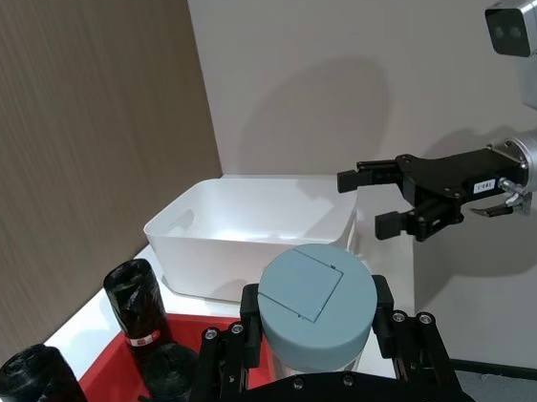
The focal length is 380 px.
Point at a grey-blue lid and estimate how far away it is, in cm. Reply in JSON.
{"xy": [315, 290], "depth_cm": 16.1}
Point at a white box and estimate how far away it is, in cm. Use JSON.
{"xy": [231, 253], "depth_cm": 49.8}
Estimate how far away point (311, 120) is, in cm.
90.6
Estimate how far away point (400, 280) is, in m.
0.560
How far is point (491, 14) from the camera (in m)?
0.298
